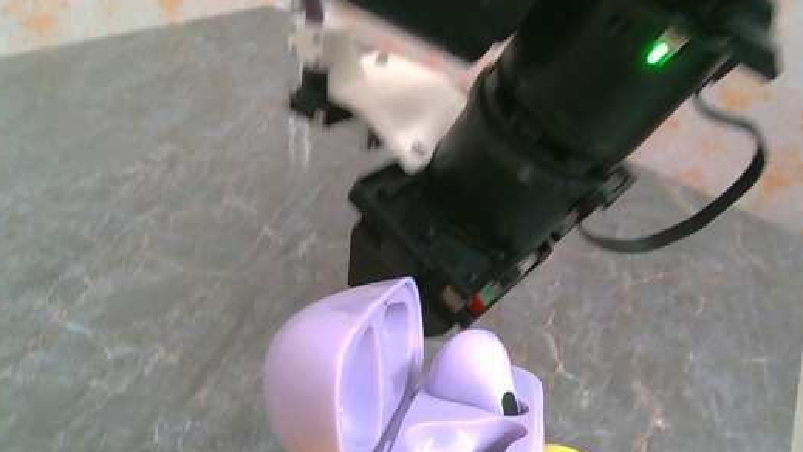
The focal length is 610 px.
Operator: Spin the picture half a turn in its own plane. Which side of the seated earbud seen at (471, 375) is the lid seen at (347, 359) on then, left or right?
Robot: right
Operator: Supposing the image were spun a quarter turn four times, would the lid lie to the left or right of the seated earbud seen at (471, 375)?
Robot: left
